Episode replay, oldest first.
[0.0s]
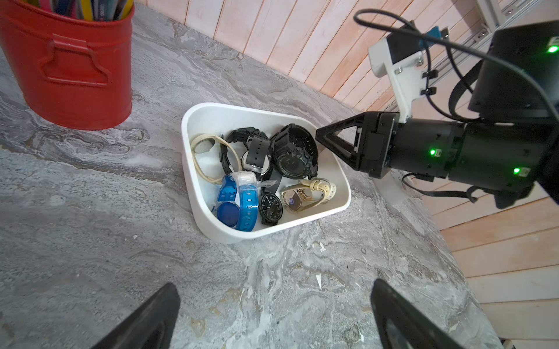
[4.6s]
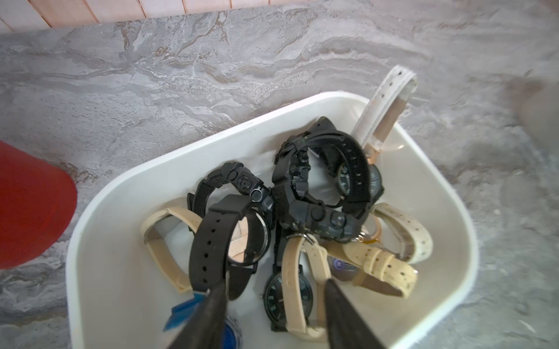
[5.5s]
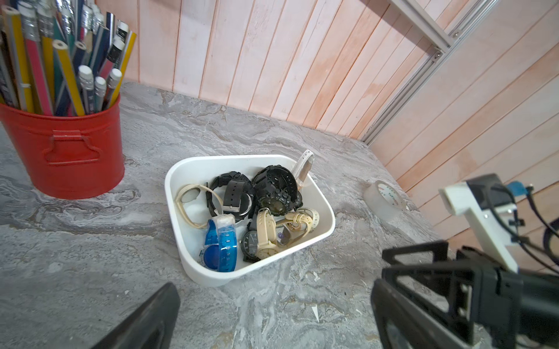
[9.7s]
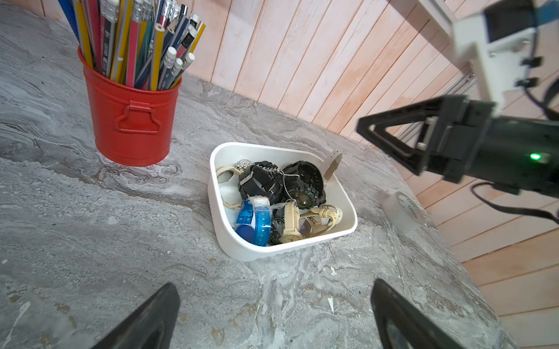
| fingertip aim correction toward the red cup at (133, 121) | 0.16 m left; 0.04 m up. |
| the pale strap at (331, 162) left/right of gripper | Right. |
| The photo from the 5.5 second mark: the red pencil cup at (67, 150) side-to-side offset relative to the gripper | 0.20 m left. |
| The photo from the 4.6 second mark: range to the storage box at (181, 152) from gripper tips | 0.10 m. |
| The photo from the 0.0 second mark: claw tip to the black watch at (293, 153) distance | 0.19 m. |
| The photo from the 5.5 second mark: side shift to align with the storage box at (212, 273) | 0.06 m left. |
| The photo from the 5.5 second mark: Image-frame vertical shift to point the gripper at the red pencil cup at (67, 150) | Up. |
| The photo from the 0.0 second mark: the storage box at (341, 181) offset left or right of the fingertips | 0.11 m right. |
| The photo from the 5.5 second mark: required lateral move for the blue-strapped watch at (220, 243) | Left. |
